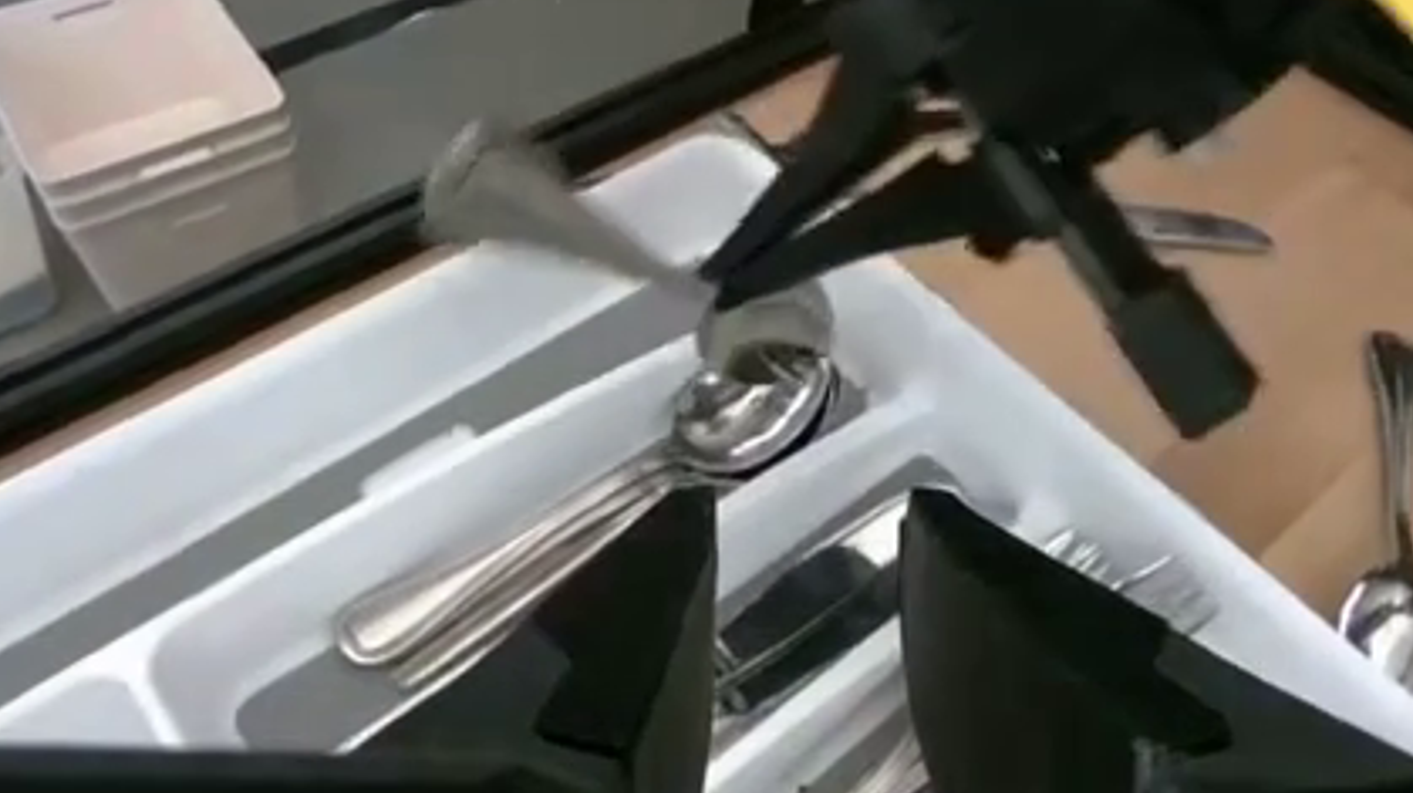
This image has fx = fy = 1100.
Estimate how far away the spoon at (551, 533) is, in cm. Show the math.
True size ≈ 17.6 cm
Opposite edges: (351, 660), (827, 360)
Size in pixels = √((827 − 351)² + (660 − 360)²) = 563 px
Distance from the camera = focal length × true size / size in pixels = 1100 × 17.6 / 563 = 34.4 cm
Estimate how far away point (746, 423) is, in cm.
35.7
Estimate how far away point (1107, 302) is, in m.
0.241
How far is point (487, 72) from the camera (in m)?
1.885
